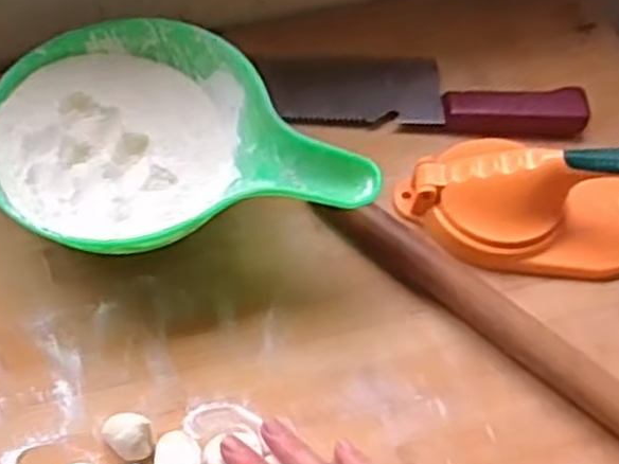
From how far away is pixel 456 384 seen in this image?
0.489 meters

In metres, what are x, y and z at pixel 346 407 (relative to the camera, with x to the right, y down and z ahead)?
(0.021, 0.104, 0.476)

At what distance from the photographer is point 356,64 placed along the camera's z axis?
63.5cm

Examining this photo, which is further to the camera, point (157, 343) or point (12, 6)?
point (12, 6)

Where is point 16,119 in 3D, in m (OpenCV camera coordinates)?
(-0.181, -0.069, 0.498)

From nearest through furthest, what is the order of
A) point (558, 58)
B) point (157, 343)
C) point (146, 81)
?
point (157, 343), point (146, 81), point (558, 58)

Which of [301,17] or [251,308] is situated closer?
[251,308]

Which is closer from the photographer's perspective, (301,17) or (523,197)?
(523,197)

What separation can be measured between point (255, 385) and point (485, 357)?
5.51 inches

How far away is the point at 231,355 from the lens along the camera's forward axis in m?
0.486

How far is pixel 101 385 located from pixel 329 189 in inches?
6.91

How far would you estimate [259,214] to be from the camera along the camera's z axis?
1.726 ft

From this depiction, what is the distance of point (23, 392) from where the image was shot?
45.7cm

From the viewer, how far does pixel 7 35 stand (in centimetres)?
57.9

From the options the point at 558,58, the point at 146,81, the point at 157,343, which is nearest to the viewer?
the point at 157,343

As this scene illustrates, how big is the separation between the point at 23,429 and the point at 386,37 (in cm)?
40.1

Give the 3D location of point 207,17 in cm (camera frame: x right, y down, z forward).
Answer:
(-7.8, -15.9, 62.8)

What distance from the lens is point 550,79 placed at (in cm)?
60.5

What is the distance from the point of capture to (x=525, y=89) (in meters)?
0.601

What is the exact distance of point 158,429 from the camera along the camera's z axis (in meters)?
0.451

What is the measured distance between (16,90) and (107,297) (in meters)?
0.143

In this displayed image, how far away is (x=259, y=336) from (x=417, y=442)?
0.369 ft

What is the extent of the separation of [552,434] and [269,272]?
19.2cm
